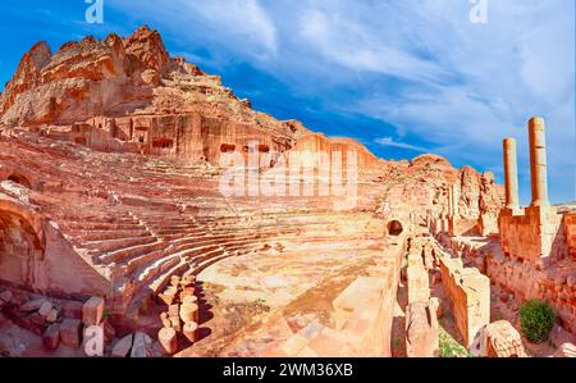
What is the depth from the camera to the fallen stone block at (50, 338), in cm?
466.8
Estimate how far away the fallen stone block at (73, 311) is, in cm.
521.9
